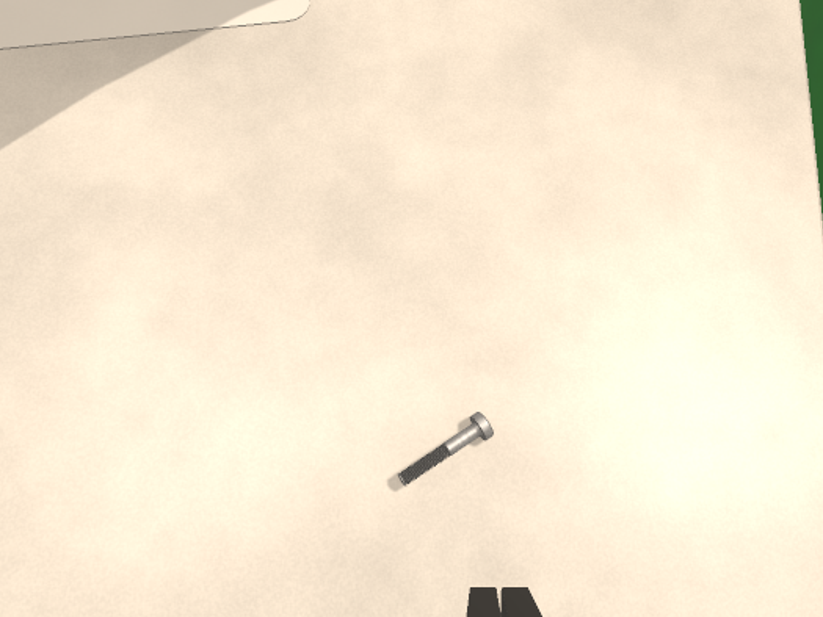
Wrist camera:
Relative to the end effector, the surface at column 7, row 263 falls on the left.
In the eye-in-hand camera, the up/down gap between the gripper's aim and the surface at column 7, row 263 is 5.5 centimeters up.
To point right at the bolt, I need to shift 0.7 centimeters left and 0.8 centimeters up.
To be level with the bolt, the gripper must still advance 7.2 centimeters.
